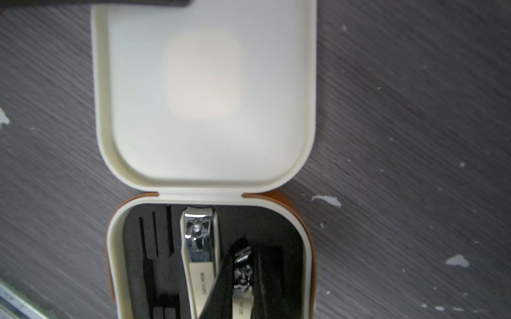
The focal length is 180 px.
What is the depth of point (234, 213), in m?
0.098
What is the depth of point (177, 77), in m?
0.090
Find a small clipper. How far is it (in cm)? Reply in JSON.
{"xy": [199, 217], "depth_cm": 9.4}
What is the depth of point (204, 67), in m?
0.088
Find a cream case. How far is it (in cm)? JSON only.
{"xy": [205, 71], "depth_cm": 8.9}
